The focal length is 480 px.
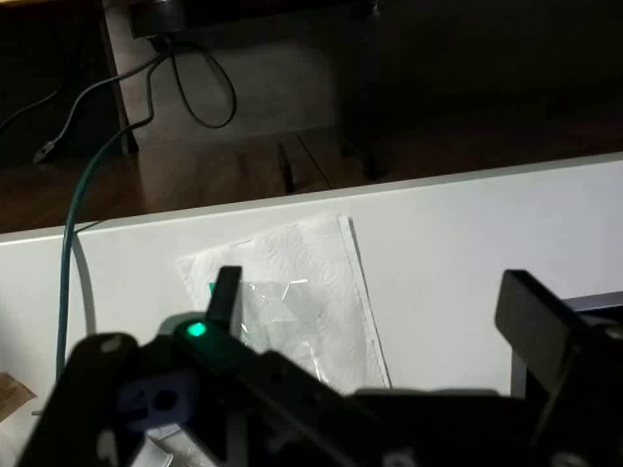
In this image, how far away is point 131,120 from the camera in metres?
1.287

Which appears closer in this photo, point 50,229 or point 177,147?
point 50,229

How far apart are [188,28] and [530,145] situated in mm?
809

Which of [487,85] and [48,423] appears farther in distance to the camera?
[487,85]

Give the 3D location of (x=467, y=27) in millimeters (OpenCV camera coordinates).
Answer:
(415, -552, 1308)

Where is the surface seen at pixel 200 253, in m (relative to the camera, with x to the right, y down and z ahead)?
(-0.118, 0.022, 0.498)

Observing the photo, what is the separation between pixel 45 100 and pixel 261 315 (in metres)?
1.056

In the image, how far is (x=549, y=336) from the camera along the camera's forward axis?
0.136 m

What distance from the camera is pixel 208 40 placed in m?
1.248

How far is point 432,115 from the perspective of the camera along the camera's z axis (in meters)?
1.370

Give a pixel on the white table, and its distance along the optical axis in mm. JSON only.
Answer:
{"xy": [445, 247], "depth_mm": 528}

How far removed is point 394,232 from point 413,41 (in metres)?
0.959

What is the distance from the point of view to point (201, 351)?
105 millimetres

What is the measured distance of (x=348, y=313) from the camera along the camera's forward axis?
537 mm

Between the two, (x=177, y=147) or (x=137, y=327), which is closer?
(x=137, y=327)

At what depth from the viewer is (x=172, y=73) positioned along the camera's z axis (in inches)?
49.73

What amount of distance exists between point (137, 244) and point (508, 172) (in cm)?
39.7

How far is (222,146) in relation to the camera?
1127 mm
